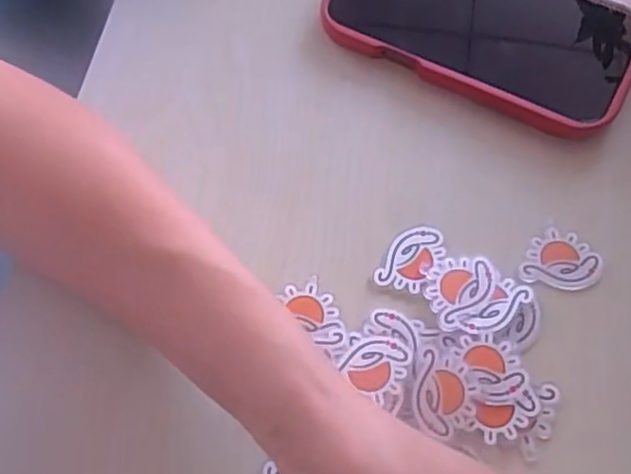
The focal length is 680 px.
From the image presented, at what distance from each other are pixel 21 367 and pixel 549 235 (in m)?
0.256

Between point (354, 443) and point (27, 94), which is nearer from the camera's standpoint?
point (354, 443)

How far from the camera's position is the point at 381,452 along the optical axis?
0.218 meters

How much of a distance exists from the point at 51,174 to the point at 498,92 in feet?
0.729

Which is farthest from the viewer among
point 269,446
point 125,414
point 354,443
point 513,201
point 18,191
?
point 513,201

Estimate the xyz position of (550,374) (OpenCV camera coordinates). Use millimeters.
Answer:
(106, 62, 305)

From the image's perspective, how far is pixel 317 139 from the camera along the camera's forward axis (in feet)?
1.170

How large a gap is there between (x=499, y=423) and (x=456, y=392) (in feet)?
0.074

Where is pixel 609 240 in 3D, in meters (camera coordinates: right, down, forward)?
(0.143, 0.002, 0.329)

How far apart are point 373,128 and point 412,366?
128 millimetres

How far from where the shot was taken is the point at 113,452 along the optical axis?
30.1cm

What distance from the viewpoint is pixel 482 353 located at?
30.2 cm

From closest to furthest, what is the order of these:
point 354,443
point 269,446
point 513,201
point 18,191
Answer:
point 354,443
point 269,446
point 18,191
point 513,201

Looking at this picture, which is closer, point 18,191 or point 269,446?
point 269,446

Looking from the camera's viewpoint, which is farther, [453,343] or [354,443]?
[453,343]

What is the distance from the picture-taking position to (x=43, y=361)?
0.305 metres

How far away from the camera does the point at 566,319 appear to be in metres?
0.315

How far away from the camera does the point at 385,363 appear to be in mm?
298

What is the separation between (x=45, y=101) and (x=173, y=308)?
114 mm

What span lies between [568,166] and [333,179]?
119 millimetres

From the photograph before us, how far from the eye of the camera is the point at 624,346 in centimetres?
31.1

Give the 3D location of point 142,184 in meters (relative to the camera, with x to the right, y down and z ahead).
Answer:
(-0.070, -0.021, 0.274)

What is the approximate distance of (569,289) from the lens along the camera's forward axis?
1.056ft
